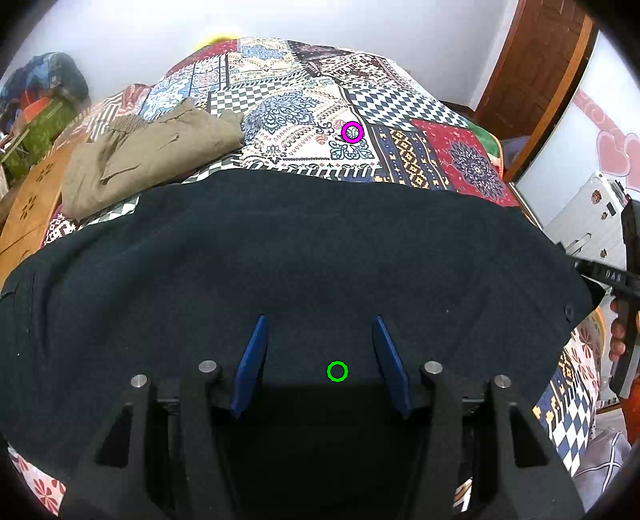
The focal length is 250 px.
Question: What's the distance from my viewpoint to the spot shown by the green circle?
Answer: 10.9 cm

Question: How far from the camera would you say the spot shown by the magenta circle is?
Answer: 26.6 cm

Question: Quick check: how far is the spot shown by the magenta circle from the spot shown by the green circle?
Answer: 26.0 cm

